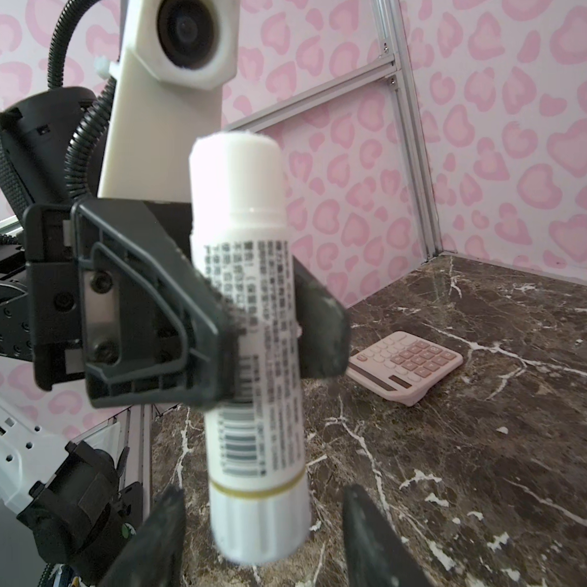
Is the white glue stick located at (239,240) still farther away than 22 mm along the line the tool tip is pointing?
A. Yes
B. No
B. No
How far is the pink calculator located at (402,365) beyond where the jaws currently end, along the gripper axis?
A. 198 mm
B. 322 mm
B. 322 mm
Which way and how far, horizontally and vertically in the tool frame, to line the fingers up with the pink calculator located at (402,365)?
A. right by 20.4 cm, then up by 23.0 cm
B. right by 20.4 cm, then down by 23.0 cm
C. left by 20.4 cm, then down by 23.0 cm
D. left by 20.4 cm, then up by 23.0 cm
B. right by 20.4 cm, then down by 23.0 cm
